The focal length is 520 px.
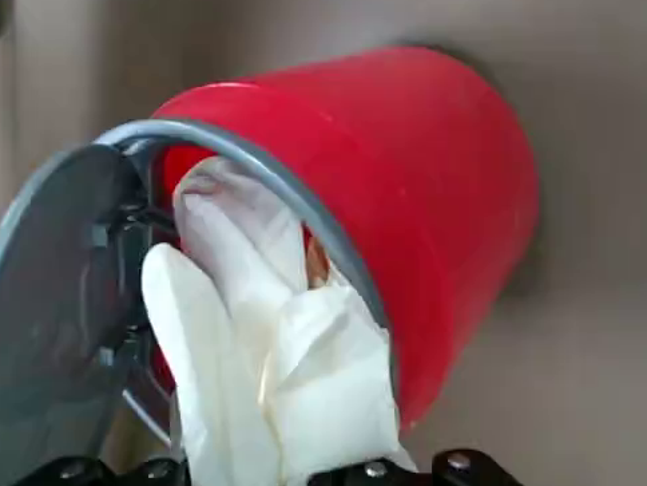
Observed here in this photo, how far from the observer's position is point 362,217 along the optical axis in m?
0.169

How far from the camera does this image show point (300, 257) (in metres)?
0.140

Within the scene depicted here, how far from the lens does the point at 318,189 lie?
0.164 metres

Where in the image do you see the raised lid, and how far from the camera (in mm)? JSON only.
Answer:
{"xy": [38, 332], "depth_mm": 167}

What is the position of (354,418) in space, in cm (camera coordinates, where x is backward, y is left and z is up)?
(-12.0, -0.7, -4.0)

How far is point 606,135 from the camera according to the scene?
11.53 inches

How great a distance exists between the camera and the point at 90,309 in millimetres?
198

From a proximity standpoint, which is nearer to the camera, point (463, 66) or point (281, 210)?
point (281, 210)

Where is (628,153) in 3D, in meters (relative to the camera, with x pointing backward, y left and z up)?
(-0.290, -0.168, 0.049)

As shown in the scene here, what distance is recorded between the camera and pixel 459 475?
10.4 centimetres

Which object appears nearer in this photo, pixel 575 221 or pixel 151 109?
pixel 575 221

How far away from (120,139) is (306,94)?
2.77 inches

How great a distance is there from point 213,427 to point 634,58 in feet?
0.918

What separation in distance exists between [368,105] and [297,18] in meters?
0.190

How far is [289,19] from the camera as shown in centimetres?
36.4

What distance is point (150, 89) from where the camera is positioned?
45.9 centimetres

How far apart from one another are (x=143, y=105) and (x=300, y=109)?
1.098 ft

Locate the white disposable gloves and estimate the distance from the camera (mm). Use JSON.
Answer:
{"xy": [260, 372], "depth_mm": 125}
